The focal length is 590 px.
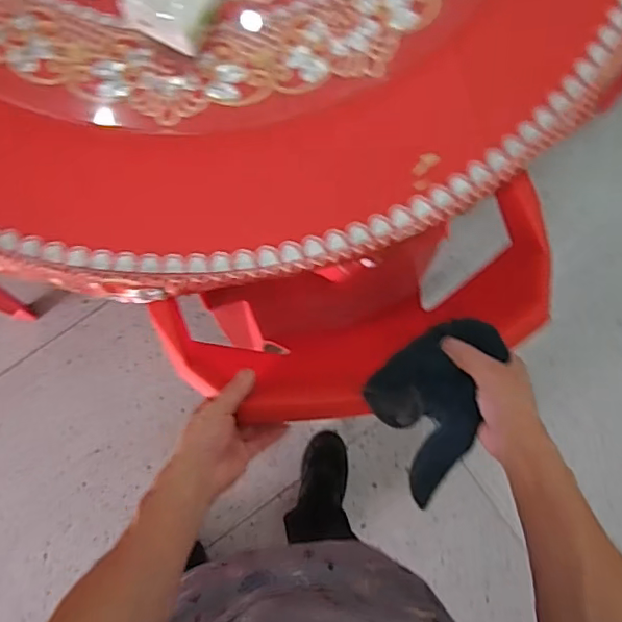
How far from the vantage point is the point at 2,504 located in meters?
1.38

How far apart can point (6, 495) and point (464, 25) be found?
1.35 metres

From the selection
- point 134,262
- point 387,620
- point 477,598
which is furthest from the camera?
point 477,598

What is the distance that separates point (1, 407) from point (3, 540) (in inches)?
11.94

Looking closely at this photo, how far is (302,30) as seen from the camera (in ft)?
2.44

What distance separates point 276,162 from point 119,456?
922 millimetres

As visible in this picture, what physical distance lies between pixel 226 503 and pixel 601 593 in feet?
3.40

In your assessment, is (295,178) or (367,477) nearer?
(295,178)

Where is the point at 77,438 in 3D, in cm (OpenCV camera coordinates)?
(-55.1, 30.0, 139.5)

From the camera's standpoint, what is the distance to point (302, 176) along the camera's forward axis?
72.7 centimetres

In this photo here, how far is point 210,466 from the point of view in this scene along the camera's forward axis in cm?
57.8

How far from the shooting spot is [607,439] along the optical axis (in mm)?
1444

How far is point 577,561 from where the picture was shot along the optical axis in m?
0.46

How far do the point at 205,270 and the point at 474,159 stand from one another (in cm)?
36.0

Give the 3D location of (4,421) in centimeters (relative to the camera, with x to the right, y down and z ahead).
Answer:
(-72.2, 26.1, 139.4)

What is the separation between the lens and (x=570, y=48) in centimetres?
76.9

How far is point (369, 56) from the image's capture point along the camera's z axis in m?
0.76

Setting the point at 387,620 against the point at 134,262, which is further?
the point at 134,262

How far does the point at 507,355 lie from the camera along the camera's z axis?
0.59m

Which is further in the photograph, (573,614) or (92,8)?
(92,8)

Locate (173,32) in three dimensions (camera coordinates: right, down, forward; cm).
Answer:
(-15.6, -31.6, 67.9)

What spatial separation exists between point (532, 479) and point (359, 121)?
0.46 meters

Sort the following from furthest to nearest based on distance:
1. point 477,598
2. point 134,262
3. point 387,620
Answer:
1. point 477,598
2. point 134,262
3. point 387,620
